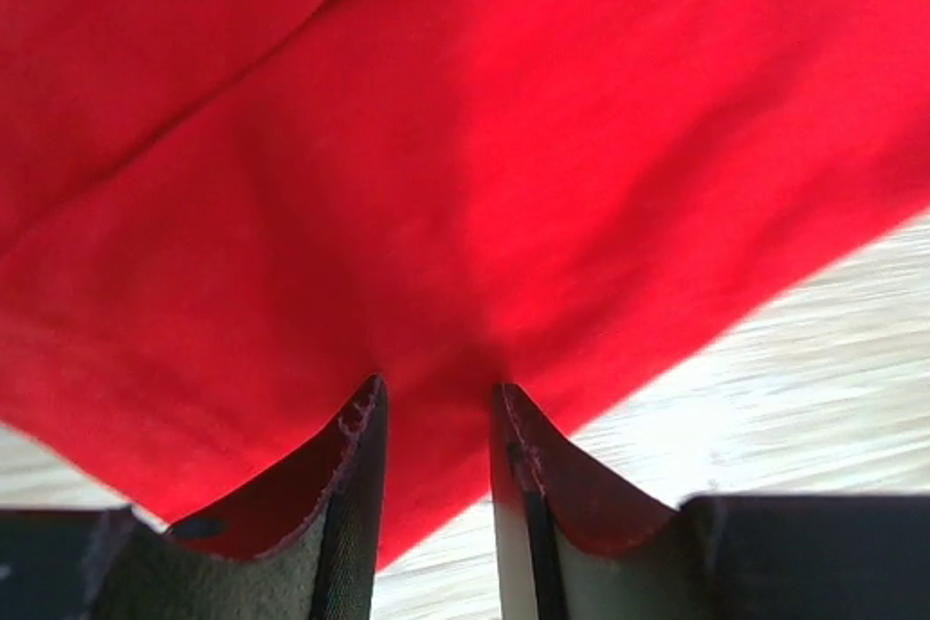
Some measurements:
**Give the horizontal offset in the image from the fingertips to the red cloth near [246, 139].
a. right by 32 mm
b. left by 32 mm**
b.

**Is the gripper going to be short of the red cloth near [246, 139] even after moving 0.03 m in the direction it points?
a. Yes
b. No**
b.

